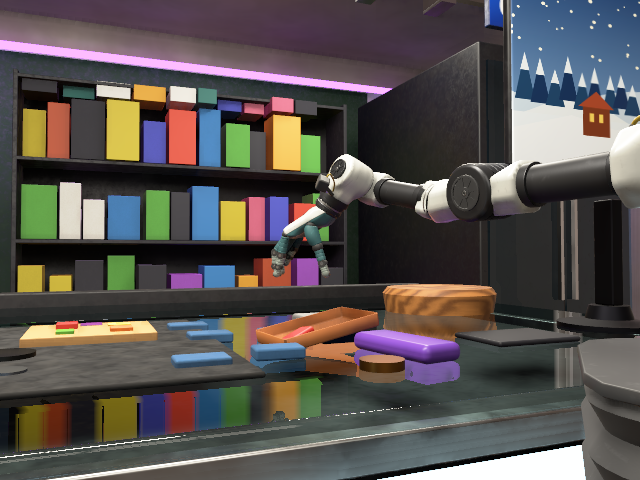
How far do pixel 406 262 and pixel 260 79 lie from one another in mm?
2230

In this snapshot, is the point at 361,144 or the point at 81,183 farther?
the point at 361,144

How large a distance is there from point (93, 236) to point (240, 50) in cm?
234.2

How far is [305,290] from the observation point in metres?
2.460

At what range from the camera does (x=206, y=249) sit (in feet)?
15.115

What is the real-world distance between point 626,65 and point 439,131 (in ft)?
8.177

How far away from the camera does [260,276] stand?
4.380 meters

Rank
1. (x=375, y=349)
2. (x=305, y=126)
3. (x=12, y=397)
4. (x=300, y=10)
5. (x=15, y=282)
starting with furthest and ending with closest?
(x=305, y=126) > (x=300, y=10) > (x=15, y=282) > (x=375, y=349) > (x=12, y=397)

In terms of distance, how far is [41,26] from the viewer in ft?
15.298

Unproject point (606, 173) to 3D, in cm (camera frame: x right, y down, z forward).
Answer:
(36.9, -8.6, 72.6)

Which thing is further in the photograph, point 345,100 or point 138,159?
point 345,100

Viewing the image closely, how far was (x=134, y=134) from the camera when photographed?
4.021m

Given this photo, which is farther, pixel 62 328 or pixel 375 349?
pixel 62 328

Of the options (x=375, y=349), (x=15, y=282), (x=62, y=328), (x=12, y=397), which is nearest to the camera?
(x=12, y=397)

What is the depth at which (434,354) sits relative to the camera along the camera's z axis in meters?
0.964

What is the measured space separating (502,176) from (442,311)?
95.2 centimetres

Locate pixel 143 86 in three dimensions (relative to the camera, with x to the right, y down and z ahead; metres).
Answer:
(-1.280, -1.113, 4.087)

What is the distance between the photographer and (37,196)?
387.9cm

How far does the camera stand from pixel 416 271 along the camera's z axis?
421.3 cm

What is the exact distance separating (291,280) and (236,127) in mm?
1272

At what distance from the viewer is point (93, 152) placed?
12.993 ft

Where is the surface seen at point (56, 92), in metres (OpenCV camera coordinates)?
(-1.824, -1.021, 3.901)

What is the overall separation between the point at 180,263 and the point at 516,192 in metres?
3.953
